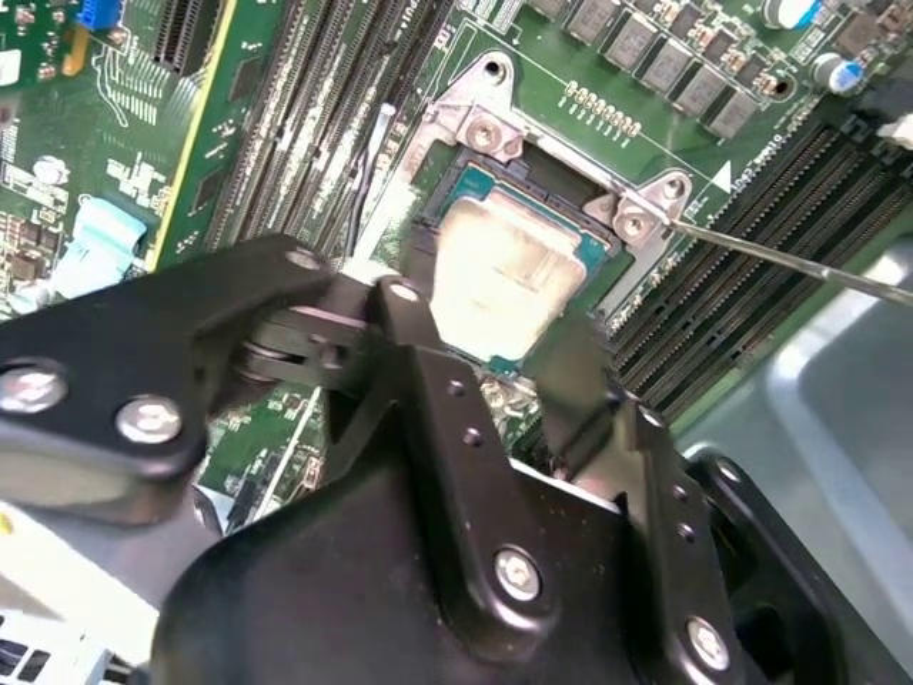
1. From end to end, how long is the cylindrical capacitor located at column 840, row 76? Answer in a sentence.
The span of the cylindrical capacitor located at column 840, row 76 along its longest direction is 0.4 inches.
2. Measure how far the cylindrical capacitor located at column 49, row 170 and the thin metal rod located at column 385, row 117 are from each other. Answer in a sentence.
The Euclidean distance from the cylindrical capacitor located at column 49, row 170 to the thin metal rod located at column 385, row 117 measures 3.8 inches.
